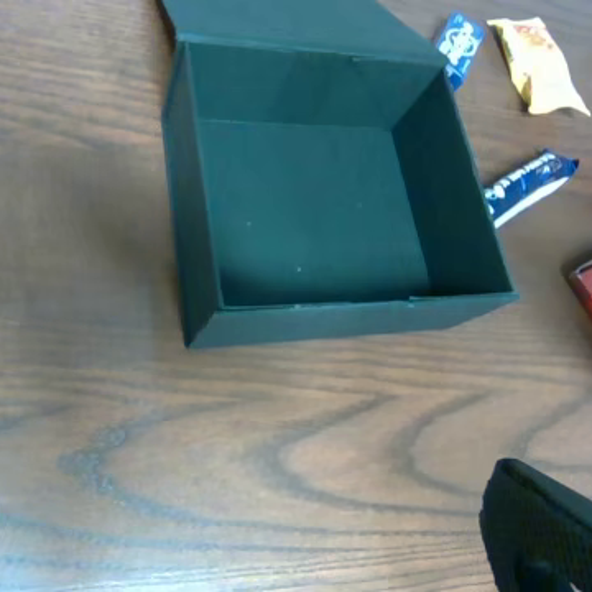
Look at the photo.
Operator: If air were blown at the small blue packet seen at (x=528, y=183) from the photo's middle outward, which way would the small blue packet seen at (x=528, y=183) be pushed, left or right?
Robot: Right
Operator: With image x growing to the right, if the target is the small blue packet seen at (x=528, y=183) and the gripper is at the lid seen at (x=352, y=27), is the error (target x minus gripper x) positive or negative?
Robot: Positive
Operator: Measuring distance in pixels from the image's bottom edge, which of the lid or the small blue packet seen at (x=528, y=183) is farther?
Robot: The lid
